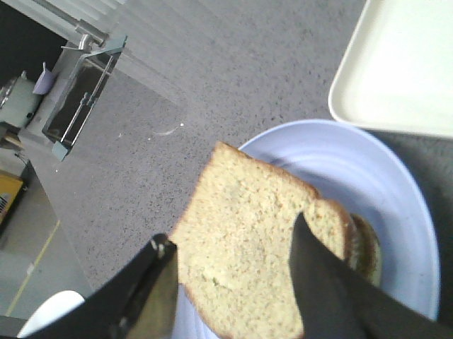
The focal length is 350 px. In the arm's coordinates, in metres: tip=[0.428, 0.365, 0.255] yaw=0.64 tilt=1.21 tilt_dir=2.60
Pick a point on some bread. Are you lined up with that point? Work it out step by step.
Bread: at (231, 236)
Where the gripper would land if lowered vertically: (410, 327)
Gap right in the image ≈ -0.072 m
Gap up in the image ≈ 0.060 m
Image right, in the arm's axes = (cos(yaw), sin(yaw)) = (cos(0.64), sin(0.64)) = (0.802, 0.597)
Image up, in the arm's axes = (-sin(yaw), cos(yaw)) = (-0.597, 0.802)
Move = gap right · image right + gap up · image up = -0.072 · (0.802, 0.597) + 0.060 · (-0.597, 0.802) = (-0.094, 0.005) m
New position = tip + move = (0.428, 0.365) + (-0.094, 0.005) = (0.334, 0.370) m
Distance to move = √((-0.094)² + 0.005²) = 0.094 m
Lined up (within 0.02 m)? 0.094 ≥ 0.02, so no
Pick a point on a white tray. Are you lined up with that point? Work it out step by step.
White tray: at (392, 85)
Where the gripper would land if lowered vertically: (410, 327)
Gap right in the image ≈ 0.045 m, ignoring height (the point only appears left of the landing spot because of the viewpoint)
Gap up in the image ≈ 0.153 m
Image right, in the arm's axes = (cos(yaw), sin(yaw)) = (cos(0.64), sin(0.64)) = (0.802, 0.597)
Image up, in the arm's axes = (-sin(yaw), cos(yaw)) = (-0.597, 0.802)
Move = gap right · image right + gap up · image up = 0.045 · (0.802, 0.597) + 0.153 · (-0.597, 0.802) = (-0.055, 0.150) m
New position = tip + move = (0.428, 0.365) + (-0.055, 0.150) = (0.373, 0.515) m
Distance to move = √((-0.055)² + 0.150²) = 0.160 m
Lined up (within 0.02 m)? 0.160 ≥ 0.02, so no
